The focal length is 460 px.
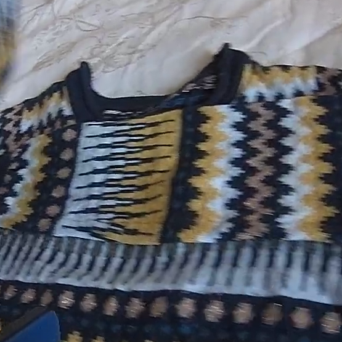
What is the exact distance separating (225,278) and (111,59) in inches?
11.14

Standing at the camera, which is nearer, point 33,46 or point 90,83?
point 90,83

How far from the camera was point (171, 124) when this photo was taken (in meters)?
0.358

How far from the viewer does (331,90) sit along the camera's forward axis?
0.337m

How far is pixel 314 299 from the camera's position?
9.32 inches

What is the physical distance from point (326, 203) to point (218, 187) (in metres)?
0.073

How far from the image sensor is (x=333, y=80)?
340mm

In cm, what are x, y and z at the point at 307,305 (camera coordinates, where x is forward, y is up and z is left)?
(23.6, -7.3, -7.4)

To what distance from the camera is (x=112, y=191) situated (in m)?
0.339

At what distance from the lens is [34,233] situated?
0.341 meters

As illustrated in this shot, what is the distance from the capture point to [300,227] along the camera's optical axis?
0.265 m

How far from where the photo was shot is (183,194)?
31.0cm

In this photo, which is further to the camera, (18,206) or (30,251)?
(18,206)

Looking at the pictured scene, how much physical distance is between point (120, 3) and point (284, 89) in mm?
282

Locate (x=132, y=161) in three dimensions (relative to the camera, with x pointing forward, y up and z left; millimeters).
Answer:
(348, 7, 29)

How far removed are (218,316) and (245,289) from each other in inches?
0.89

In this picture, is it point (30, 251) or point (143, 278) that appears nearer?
point (143, 278)

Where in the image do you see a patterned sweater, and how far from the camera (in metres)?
(205, 173), 0.316 metres
